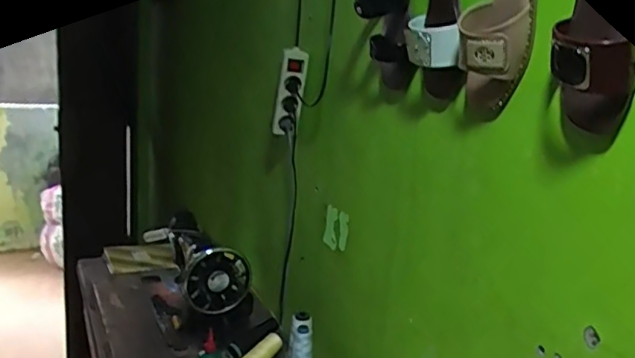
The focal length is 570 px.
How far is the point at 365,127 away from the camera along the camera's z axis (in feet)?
3.342

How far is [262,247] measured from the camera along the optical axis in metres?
1.497

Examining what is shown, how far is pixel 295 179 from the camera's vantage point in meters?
1.191

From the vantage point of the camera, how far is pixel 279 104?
1.133m

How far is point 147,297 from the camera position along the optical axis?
134.3 cm

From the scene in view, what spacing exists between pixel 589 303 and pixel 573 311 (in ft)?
0.086

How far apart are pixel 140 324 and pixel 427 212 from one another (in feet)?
2.397

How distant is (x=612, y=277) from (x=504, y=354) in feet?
0.662

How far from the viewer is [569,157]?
615 mm

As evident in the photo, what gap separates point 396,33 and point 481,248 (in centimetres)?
33.0

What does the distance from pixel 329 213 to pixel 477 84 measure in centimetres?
47.7

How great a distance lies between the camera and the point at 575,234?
2.044 ft

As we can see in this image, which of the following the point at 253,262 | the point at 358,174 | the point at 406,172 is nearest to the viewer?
the point at 406,172

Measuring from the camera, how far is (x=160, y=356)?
111.8cm

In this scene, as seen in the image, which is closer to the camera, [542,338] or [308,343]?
[542,338]

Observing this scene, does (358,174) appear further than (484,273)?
Yes

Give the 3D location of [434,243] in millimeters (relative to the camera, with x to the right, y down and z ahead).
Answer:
(176, 97, 855)

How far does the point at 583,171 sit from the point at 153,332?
906mm

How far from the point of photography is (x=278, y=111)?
1.146 m

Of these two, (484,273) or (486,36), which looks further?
(484,273)

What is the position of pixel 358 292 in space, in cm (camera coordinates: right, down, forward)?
(7.9, 22.0, 110.0)

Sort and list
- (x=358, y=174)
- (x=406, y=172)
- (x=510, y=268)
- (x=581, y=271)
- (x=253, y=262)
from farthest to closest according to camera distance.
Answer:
(x=253, y=262) → (x=358, y=174) → (x=406, y=172) → (x=510, y=268) → (x=581, y=271)

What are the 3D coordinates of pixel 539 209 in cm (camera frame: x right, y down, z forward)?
(26.0, 3.5, 66.5)
